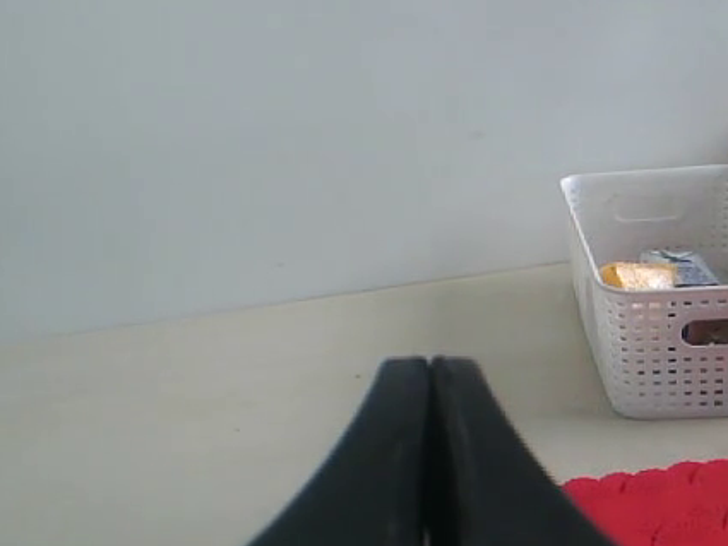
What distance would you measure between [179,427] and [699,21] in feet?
1.41

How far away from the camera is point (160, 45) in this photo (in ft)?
1.82

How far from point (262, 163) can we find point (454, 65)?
15.0cm

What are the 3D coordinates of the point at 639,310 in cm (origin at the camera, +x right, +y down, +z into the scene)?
(13.8, 1.9, 41.8)

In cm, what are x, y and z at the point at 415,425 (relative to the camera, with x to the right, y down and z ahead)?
(0.6, 1.7, 9.6)

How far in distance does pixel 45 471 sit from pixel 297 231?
22.4cm

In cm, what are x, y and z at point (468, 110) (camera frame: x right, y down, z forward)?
(7.3, -11.4, 58.2)

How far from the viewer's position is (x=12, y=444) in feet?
1.71

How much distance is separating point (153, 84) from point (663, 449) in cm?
38.8

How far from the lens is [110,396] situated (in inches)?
21.84

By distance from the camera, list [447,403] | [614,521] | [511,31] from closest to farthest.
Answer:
[447,403]
[614,521]
[511,31]

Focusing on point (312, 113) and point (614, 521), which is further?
point (312, 113)

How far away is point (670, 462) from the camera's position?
0.42 meters

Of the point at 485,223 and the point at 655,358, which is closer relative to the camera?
the point at 655,358

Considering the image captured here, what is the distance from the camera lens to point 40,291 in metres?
0.63

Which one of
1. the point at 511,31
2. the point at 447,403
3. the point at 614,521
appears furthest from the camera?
the point at 511,31

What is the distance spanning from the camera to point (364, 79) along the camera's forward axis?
569 mm

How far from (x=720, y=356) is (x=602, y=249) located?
17.1cm

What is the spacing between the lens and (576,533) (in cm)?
7.6

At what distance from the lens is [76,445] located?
508mm

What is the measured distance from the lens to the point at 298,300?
63.9 cm

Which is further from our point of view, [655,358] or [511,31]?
[511,31]

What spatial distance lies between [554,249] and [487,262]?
52mm
